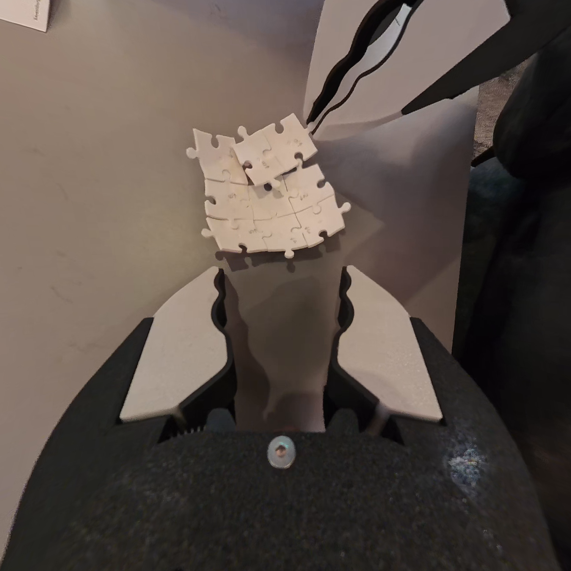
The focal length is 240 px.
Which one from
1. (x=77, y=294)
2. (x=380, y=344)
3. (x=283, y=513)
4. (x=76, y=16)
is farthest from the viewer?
(x=76, y=16)

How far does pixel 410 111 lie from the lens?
4.39 inches

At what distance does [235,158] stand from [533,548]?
0.18 metres

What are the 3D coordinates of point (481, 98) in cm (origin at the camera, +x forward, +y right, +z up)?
(122.4, 99.9, 95.7)

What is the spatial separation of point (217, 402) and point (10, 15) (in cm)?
25.8

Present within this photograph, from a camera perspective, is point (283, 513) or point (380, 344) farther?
point (380, 344)

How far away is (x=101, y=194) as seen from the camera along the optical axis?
0.14 m

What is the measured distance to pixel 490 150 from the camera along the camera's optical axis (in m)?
0.42

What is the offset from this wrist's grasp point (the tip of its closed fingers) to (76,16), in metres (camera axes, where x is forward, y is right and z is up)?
(0.011, -0.134, 0.164)

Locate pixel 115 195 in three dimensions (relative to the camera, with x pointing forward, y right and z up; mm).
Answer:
(142, -101, 53)

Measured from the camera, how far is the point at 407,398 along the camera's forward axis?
6.3 centimetres

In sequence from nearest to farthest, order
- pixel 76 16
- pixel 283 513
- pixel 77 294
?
pixel 283 513 → pixel 77 294 → pixel 76 16

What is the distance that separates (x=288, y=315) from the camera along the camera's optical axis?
0.497 feet

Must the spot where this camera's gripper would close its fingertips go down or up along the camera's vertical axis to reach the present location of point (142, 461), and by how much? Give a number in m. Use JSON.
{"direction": "down", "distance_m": 0.045}

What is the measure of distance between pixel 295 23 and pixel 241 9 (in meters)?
0.04

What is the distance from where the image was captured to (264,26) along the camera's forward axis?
0.601ft

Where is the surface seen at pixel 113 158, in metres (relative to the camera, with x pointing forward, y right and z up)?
(0.145, -0.104, 0.077)

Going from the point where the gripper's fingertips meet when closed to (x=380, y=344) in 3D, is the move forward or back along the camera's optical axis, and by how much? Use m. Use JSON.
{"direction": "back", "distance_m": 0.065}

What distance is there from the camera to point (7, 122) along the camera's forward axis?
5.36 inches

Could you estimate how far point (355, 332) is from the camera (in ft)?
0.27

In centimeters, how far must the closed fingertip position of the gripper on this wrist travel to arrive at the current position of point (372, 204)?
9.0

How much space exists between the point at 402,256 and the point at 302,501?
0.17 metres

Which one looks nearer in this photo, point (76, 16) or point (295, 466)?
point (295, 466)

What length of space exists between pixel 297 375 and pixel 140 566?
115mm

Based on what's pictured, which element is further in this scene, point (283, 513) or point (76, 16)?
point (76, 16)

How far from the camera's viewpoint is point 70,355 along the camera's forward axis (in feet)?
0.41
